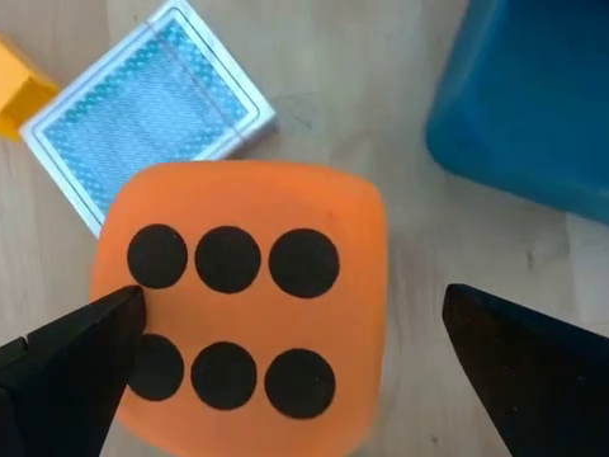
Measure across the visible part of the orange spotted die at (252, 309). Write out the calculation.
True span ≈ 5.3 cm
Edge pixels: (147, 309), (385, 309)
Span in the image = 385 - 147 = 238 px
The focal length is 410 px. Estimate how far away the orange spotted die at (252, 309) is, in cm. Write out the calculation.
Distance = focal length * true span / span in the image = 410 * 5.3 / 238 = 9.1 cm
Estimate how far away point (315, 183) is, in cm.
8.9
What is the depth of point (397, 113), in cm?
16.4
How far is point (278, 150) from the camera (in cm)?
16.7
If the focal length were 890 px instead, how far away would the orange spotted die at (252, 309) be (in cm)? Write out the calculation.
Distance = focal length * true span / span in the image = 890 * 5.3 / 238 = 19.8 cm
